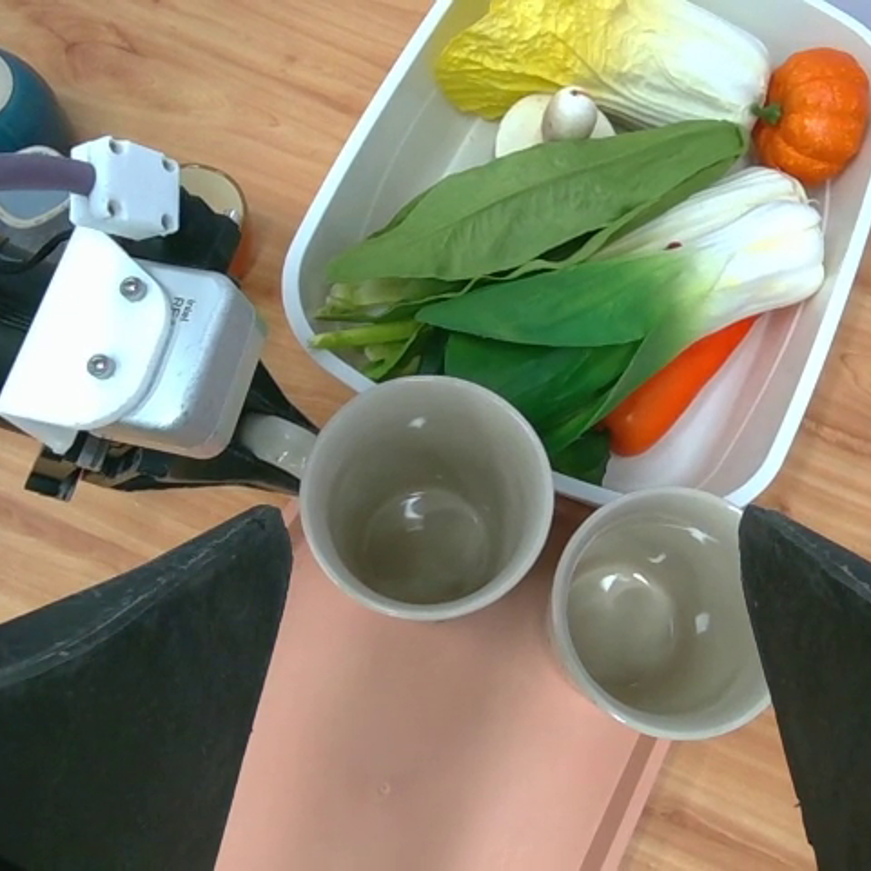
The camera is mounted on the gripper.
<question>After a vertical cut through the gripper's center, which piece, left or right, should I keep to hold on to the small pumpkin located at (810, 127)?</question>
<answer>right</answer>
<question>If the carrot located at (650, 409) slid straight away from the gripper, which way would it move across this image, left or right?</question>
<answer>right</answer>
